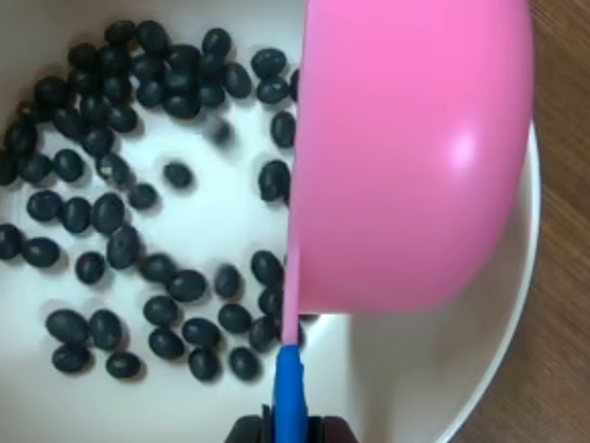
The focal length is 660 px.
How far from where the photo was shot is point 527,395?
0.26 metres

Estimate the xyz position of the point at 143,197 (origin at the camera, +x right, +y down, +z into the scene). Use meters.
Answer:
(-0.046, -0.007, 0.199)

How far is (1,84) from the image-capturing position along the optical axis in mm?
190

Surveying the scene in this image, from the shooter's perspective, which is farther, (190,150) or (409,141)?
(190,150)

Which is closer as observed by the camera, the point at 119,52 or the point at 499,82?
the point at 499,82

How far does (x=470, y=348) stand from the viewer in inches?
6.13

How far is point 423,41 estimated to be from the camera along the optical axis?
8.5cm

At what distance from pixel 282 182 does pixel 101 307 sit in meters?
0.07

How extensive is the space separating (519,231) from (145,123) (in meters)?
0.11

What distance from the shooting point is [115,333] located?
0.19 meters

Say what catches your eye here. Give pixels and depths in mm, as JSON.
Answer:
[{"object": "pink scoop", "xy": [413, 127], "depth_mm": 84}]

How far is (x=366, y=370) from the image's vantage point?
0.18 meters

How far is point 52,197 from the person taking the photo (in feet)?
0.64

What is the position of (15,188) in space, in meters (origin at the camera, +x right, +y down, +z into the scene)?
(-0.082, -0.010, 0.194)

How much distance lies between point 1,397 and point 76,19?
110 mm

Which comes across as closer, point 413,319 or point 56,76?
point 413,319

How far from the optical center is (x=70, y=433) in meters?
0.17

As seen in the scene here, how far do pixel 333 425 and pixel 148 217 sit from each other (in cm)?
12.5
